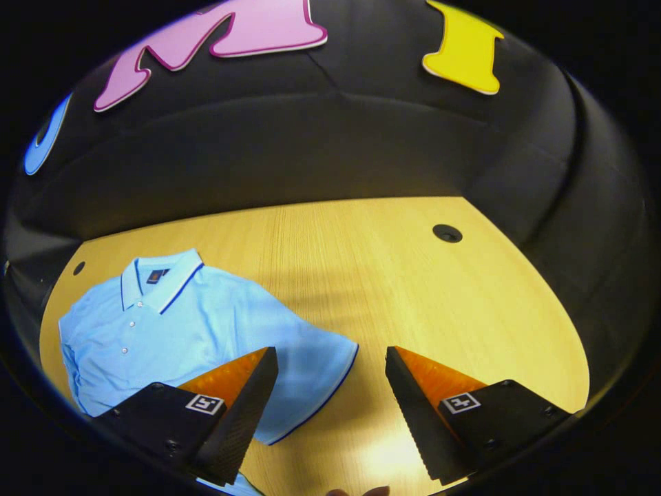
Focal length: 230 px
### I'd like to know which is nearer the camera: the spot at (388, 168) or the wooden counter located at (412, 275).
The wooden counter located at (412, 275)

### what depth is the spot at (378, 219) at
Approximately 38.3 cm

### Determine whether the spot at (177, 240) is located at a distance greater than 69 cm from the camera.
Nope

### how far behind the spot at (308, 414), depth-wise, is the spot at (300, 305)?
Approximately 10.6 cm

